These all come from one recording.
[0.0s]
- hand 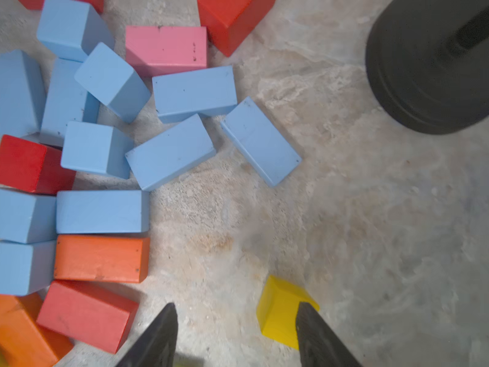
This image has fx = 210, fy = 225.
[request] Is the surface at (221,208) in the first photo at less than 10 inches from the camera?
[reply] Yes
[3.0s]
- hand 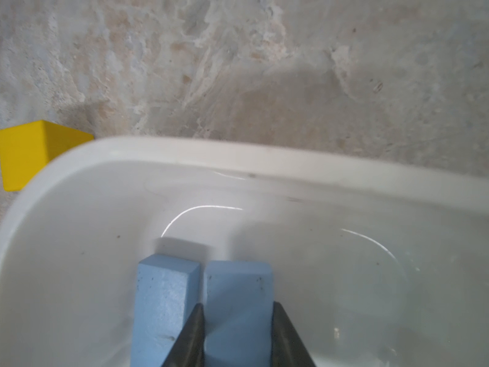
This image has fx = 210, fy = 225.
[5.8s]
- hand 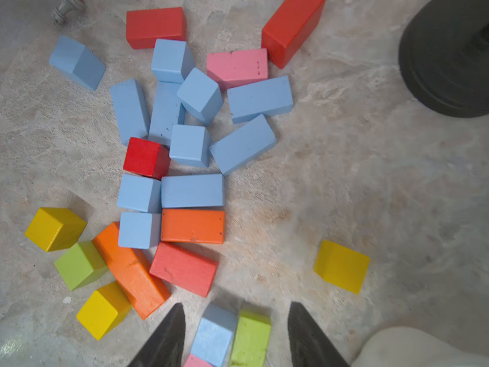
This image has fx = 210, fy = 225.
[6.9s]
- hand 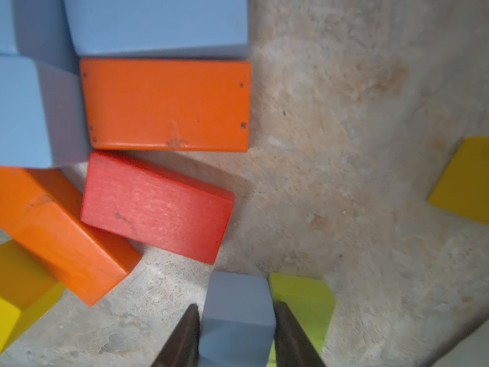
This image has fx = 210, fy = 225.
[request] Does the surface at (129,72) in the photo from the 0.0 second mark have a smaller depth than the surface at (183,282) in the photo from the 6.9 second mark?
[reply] No
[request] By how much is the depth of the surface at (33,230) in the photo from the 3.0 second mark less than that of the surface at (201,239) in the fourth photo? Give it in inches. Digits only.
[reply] 1.2
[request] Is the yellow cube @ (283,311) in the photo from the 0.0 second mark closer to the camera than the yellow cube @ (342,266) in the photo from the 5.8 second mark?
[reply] Yes
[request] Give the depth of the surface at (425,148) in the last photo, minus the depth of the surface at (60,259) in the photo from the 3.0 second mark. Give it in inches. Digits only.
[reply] 1.1
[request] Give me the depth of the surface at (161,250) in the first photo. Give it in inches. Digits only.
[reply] 6.3
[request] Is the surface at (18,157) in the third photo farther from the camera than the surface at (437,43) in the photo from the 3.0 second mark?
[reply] Yes
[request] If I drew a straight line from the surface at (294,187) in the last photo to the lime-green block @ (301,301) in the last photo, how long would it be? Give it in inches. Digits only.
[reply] 2.0
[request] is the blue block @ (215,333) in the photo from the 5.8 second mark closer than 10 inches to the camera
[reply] Yes
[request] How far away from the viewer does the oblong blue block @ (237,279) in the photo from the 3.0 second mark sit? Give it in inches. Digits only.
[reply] 3.2
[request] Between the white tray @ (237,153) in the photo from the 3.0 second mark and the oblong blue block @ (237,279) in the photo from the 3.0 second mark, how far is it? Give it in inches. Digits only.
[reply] 2.2
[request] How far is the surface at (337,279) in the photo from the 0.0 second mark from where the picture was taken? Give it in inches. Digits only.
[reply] 6.5
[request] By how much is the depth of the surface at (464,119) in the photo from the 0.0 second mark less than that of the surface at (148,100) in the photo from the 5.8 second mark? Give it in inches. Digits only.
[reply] 2.5
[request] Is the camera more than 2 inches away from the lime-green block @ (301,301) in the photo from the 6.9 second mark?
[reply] Yes
